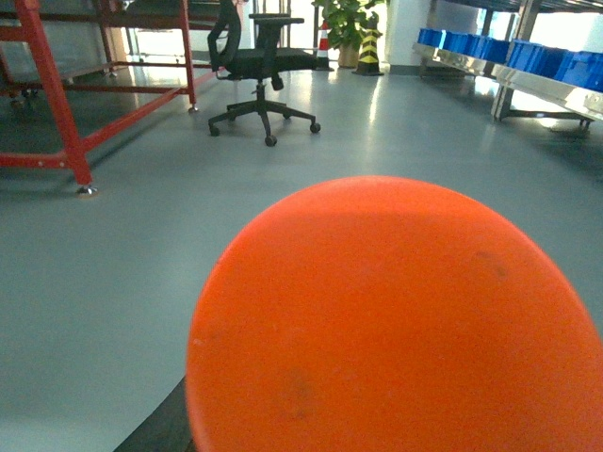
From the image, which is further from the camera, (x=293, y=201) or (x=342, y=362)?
(x=293, y=201)

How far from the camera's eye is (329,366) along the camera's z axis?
62mm

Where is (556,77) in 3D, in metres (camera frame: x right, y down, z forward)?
(1.266, -0.791, 1.904)

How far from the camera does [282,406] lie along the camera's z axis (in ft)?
0.198

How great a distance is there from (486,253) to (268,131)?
6.724 feet

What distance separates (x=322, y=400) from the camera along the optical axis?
61 millimetres

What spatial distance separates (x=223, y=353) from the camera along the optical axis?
0.213 feet

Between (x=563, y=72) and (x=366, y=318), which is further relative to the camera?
(x=563, y=72)

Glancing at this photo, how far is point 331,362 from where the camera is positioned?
6.3cm

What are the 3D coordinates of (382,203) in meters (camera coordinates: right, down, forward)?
(0.016, -0.006, 0.080)

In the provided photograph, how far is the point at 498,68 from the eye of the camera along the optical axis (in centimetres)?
238.2

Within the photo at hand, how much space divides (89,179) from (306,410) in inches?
65.75

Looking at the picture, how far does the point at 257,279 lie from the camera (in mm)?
71

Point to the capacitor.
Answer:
[390,320]

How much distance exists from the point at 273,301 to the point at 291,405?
18 millimetres

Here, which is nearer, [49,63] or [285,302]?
[285,302]

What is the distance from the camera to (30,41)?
1189mm
